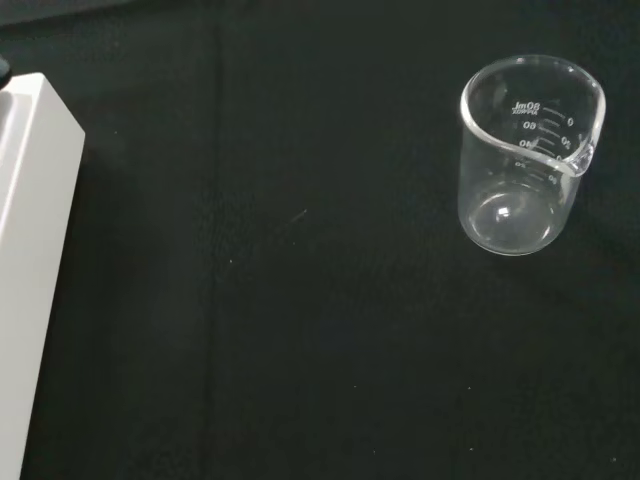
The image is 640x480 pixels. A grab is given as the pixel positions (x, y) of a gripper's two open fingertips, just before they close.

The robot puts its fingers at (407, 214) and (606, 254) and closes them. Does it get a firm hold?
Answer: No

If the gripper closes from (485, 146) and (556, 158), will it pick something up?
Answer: No

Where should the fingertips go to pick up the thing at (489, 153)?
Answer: [[431, 138], [616, 167]]

